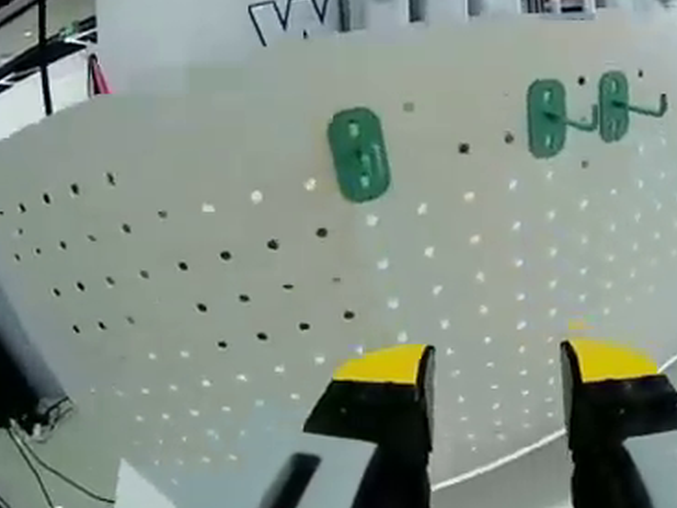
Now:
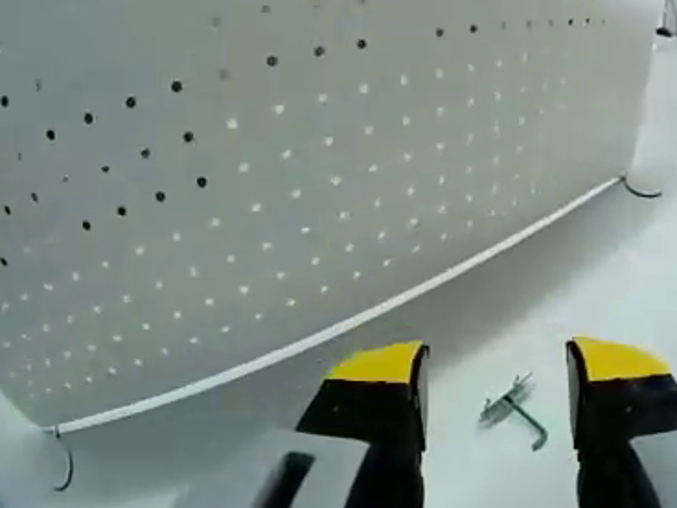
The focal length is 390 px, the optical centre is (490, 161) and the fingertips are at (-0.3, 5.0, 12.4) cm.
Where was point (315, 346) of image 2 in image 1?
[458, 479]
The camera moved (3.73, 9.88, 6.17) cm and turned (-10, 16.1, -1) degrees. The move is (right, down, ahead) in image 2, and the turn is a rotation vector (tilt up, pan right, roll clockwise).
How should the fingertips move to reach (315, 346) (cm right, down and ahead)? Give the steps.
In image 1: (458, 479)
Lens distortion: too large to triangulate
Depth by eye ~ 24.5 cm
Right of the camera ~ -13.0 cm
Down from the camera ~ 13.7 cm
From the fingertips = (right, down, depth) - fingertips = (-13.0, 13.7, 24.5) - (-0.3, 5.0, 12.4) = (-12.7, 8.7, 12.1) cm
Is that point where the fingertips would close? no
